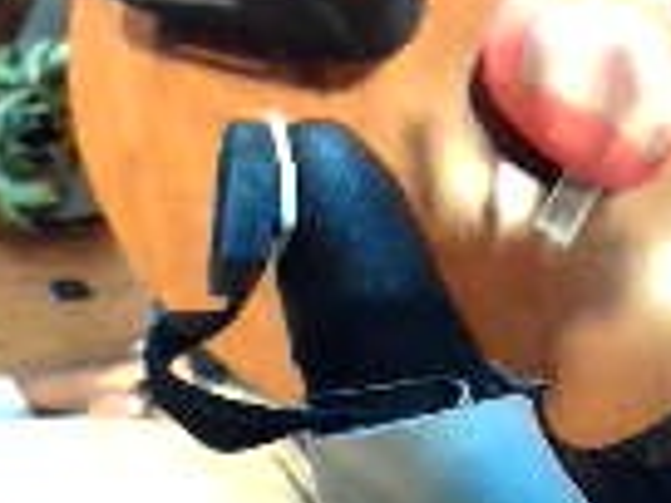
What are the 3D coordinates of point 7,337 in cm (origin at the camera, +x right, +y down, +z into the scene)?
(-63.0, 24.8, 63.5)

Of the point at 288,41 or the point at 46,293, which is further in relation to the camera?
the point at 46,293

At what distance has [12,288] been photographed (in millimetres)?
739

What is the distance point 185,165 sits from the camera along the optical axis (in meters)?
0.32

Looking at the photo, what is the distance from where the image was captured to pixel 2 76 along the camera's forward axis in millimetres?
769

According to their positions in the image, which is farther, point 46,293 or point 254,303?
point 46,293

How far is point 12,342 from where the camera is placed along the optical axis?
638 millimetres

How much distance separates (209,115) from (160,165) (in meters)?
0.07

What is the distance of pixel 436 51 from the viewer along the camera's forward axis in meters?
0.26

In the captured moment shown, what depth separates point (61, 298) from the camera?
85.4 centimetres

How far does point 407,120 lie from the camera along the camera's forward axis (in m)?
0.27

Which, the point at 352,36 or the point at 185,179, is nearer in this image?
the point at 352,36

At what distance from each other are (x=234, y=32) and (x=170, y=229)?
0.18m

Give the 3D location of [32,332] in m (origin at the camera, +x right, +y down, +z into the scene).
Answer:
(-0.617, 0.239, 0.699)

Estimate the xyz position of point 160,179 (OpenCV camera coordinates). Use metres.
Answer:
(-0.156, -0.061, 0.329)

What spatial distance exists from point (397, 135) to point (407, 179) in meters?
0.03

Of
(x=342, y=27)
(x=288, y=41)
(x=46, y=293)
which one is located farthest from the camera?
(x=46, y=293)

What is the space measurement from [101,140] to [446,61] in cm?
34.4

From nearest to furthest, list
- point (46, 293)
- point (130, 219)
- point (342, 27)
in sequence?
point (342, 27) → point (130, 219) → point (46, 293)

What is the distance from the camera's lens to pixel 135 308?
1048 millimetres

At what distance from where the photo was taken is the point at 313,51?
27.4 centimetres

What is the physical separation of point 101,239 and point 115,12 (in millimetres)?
1052

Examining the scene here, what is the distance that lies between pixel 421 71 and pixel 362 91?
0.04 metres
